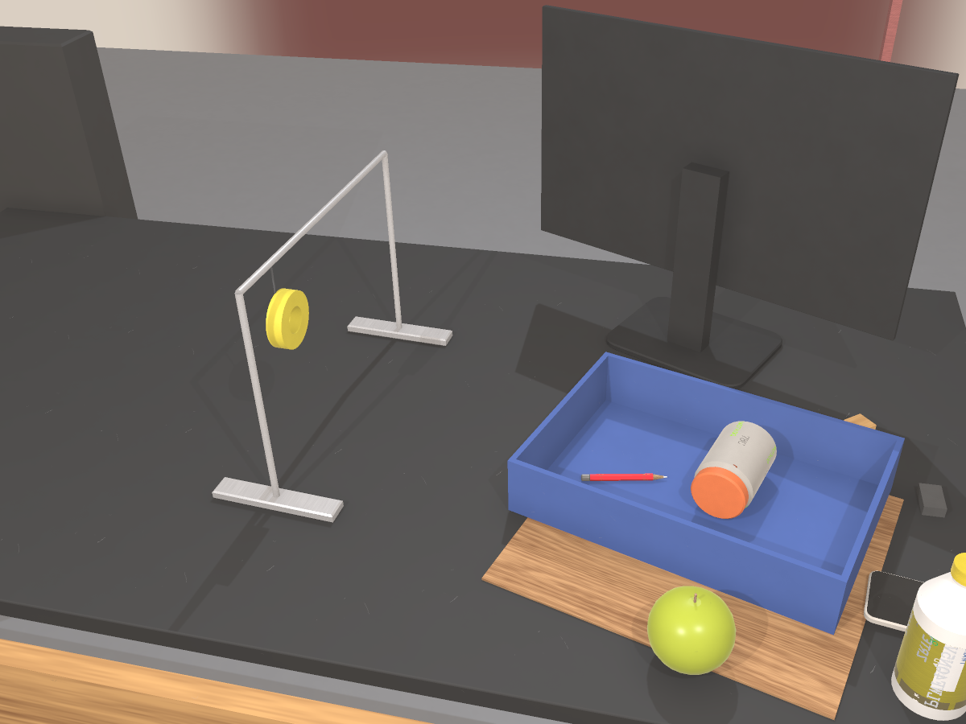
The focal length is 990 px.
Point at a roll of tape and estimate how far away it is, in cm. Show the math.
Location: (287, 318)
Edge pixels: (283, 347), (291, 290)
Span in the image = √((291 - 283)² + (347 - 290)²) = 58 px
Actual span ≈ 6.5 cm
Distance = focal length · actual span / span in the image = 990 · 6.5 / 58 = 110.9 cm
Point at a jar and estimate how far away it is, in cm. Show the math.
Location: (733, 470)
Edge pixels: (707, 512), (761, 427)
Span in the image = √((761 - 707)² + (512 - 427)²) = 101 px
Actual span ≈ 12.3 cm
Distance = focal length · actual span / span in the image = 990 · 12.3 / 101 = 120.6 cm
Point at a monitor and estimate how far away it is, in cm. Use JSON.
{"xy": [736, 178], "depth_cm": 129.3}
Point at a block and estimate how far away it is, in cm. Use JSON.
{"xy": [931, 499], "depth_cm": 115.0}
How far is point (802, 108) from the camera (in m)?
1.195
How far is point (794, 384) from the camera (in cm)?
137.3
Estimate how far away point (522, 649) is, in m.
1.001
